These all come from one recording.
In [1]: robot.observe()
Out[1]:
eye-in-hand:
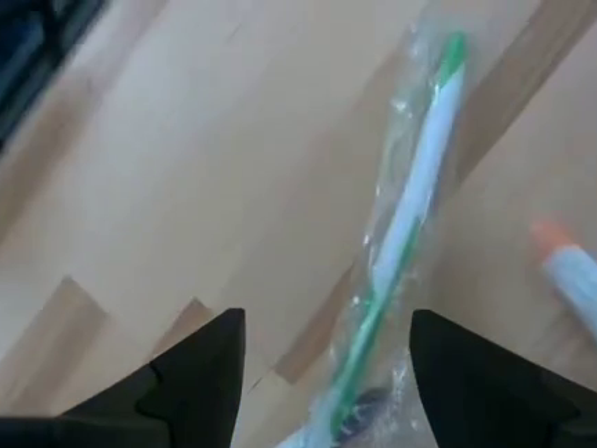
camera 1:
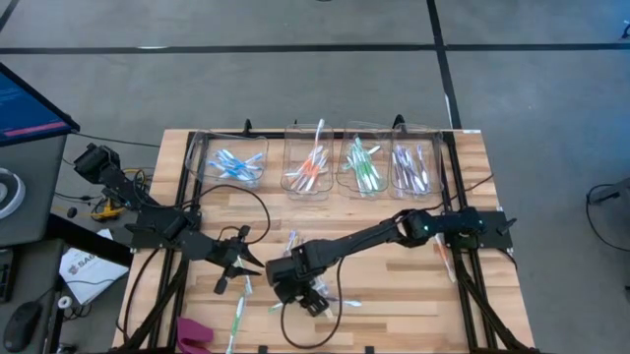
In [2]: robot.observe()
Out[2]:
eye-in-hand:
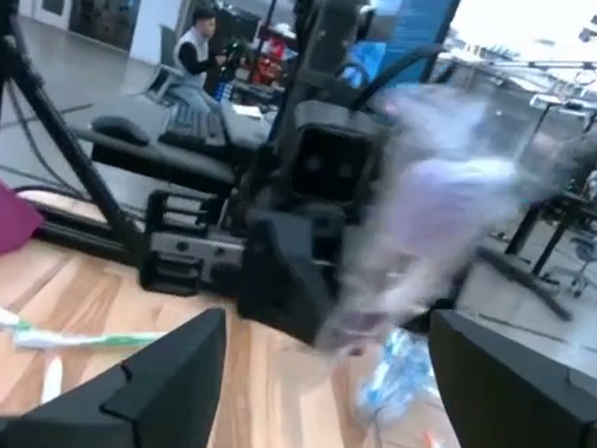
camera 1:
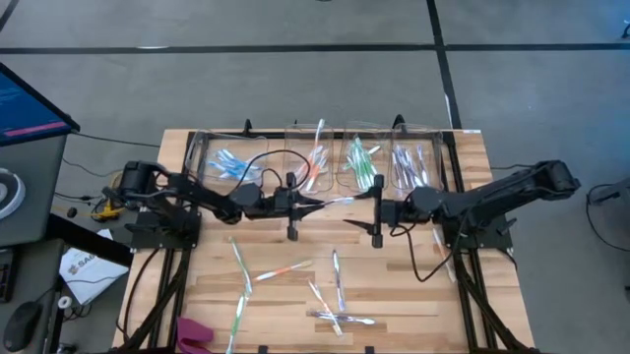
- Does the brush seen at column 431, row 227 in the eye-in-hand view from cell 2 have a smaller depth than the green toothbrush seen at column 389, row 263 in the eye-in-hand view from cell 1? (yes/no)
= Yes.
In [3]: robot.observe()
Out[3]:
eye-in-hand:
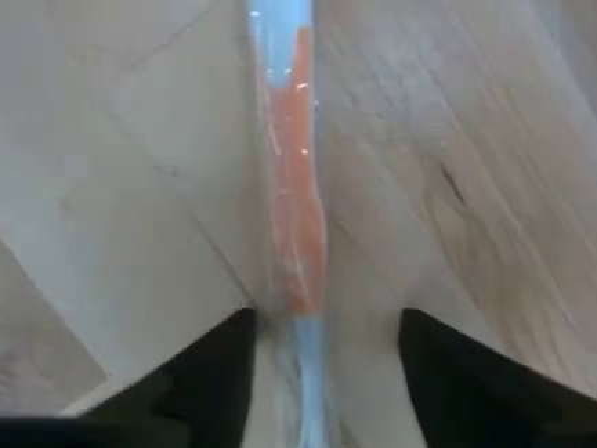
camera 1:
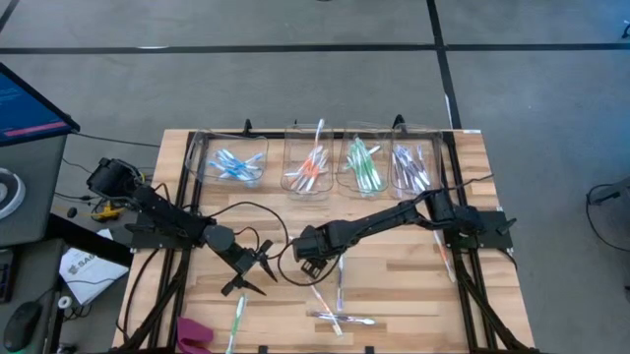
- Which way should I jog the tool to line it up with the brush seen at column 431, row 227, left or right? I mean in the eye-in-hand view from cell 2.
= right
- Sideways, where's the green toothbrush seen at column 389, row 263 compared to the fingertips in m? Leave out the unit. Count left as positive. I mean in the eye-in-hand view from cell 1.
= -0.020
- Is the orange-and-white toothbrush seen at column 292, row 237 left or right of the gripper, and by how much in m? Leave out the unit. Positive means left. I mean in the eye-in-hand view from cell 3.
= 0.010
